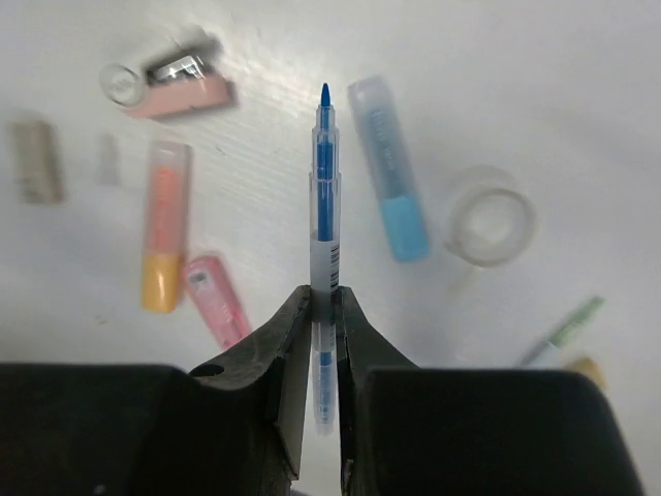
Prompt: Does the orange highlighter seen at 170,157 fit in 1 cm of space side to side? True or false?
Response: False

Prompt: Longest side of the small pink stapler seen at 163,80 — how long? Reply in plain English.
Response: The span of the small pink stapler seen at 163,80 along its longest direction is 6.0 cm.

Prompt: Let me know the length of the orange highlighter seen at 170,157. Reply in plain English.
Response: Measured end to end, the orange highlighter seen at 170,157 is approximately 11.7 cm.

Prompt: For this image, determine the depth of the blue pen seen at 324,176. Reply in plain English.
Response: Seen from the camera, the blue pen seen at 324,176 lies at a depth of 12.1 cm.

